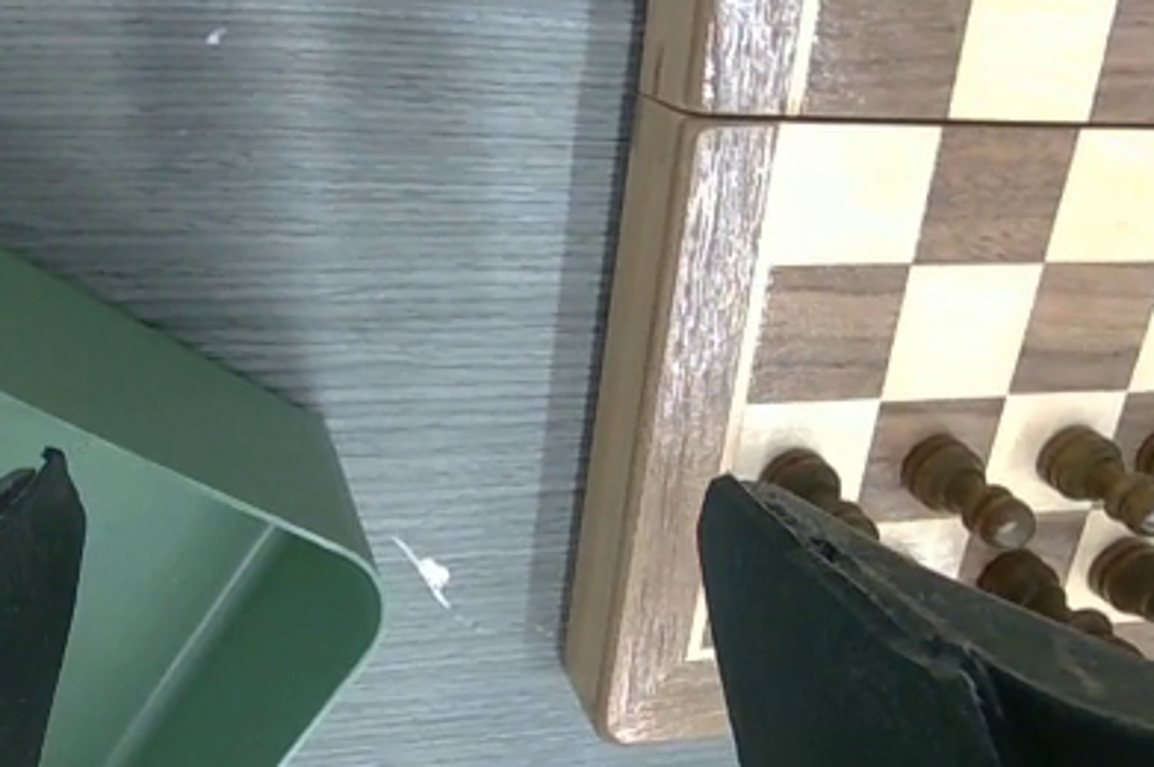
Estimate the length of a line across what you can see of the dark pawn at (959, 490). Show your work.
True span ≈ 2.8 cm
Edge pixels: (916, 446), (1016, 547)
Apparent span = √((1016 - 916)² + (547 - 446)²) = 142 px
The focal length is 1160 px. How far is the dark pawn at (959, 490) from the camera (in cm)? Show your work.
Depth = focal length × true span / apparent span = 1160 × 2.8 / 142 = 22.9 cm
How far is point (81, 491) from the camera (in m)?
0.24
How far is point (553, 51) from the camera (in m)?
0.22
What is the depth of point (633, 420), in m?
0.24
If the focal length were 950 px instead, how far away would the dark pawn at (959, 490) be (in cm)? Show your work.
Depth = focal length × true span / apparent span = 950 × 2.8 / 142 = 18.7 cm
